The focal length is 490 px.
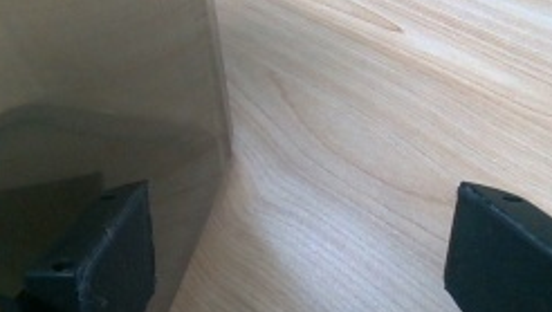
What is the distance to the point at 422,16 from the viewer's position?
0.232 metres

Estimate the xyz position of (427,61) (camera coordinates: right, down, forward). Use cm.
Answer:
(6.3, -3.9, 21.2)

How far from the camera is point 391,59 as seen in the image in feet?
0.705

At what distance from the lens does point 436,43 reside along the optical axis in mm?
218

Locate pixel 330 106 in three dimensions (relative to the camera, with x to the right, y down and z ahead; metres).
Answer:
(0.022, -0.020, 0.200)

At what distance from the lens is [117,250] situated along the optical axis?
0.268ft

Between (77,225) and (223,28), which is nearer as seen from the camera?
(77,225)

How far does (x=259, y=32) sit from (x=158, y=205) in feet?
0.349

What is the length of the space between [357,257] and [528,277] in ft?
0.256

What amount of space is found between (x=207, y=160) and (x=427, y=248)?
84 mm

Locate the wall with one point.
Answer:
[3, 95]

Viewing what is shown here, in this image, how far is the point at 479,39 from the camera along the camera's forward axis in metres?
0.217

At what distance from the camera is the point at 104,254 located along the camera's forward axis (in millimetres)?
75

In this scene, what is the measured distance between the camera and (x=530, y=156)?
0.569ft

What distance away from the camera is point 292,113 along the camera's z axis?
0.200m

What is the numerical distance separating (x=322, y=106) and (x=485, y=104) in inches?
2.45

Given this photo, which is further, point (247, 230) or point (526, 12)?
point (526, 12)

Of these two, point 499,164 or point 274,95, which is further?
point 274,95
